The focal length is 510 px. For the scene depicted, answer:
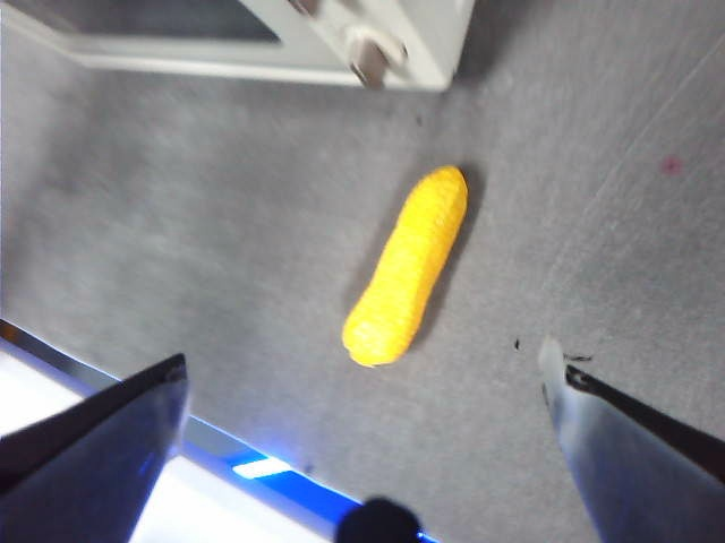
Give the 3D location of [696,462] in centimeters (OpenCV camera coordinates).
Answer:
(4.1, 2.4, 6.4)

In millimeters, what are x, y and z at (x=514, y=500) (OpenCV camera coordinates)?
(82, 133, 296)

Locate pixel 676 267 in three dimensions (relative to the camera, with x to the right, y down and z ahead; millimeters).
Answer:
(166, -1, 280)

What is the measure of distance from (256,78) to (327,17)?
6.86 inches

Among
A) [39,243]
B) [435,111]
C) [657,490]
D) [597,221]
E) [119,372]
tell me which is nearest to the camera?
[657,490]

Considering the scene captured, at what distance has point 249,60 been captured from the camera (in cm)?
36.9

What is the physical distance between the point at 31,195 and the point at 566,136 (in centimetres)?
50.2

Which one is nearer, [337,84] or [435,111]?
[435,111]

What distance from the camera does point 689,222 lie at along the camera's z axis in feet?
0.92

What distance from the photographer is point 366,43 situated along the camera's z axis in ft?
0.90

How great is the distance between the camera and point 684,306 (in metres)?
0.28

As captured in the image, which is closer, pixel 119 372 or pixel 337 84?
pixel 337 84

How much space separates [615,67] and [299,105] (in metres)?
0.22

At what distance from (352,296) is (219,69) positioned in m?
0.21

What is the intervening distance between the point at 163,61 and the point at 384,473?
1.188 feet

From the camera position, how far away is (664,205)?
11.25 inches

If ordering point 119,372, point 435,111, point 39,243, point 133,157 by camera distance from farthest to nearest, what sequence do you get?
point 39,243
point 133,157
point 119,372
point 435,111

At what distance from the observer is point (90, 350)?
451mm

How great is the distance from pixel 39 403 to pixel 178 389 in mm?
464

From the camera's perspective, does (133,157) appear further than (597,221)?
Yes

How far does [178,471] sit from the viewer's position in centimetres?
8.6

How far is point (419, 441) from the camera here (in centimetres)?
32.5

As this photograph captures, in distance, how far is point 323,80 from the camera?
36.4 cm
